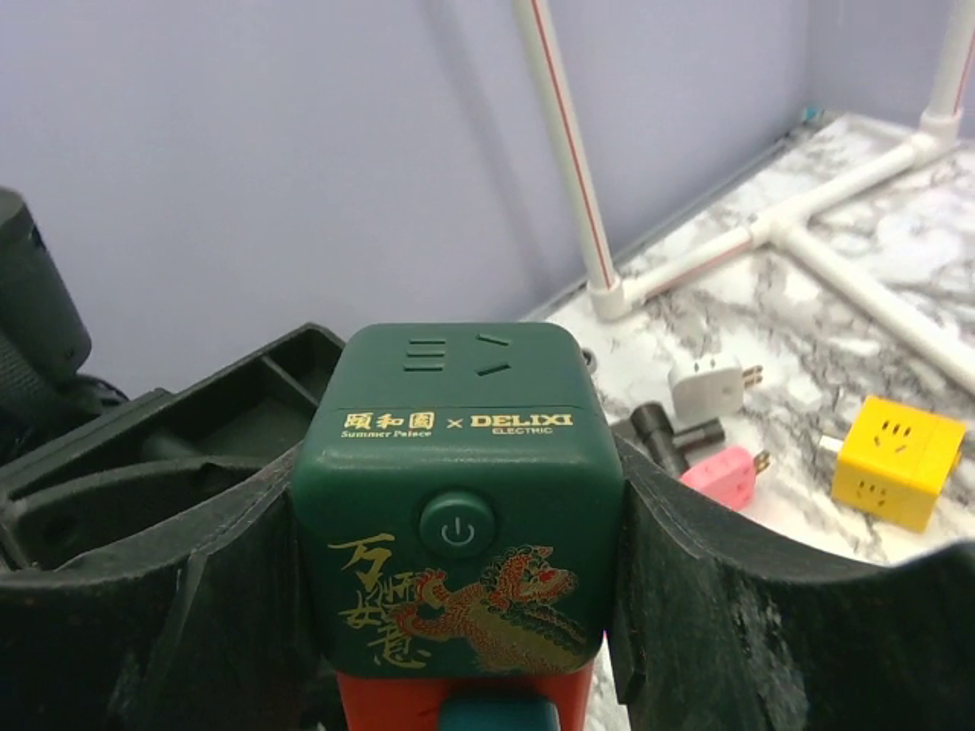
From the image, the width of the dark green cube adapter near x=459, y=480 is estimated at 5 centimeters.
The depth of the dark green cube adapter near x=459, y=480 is 9 centimeters.
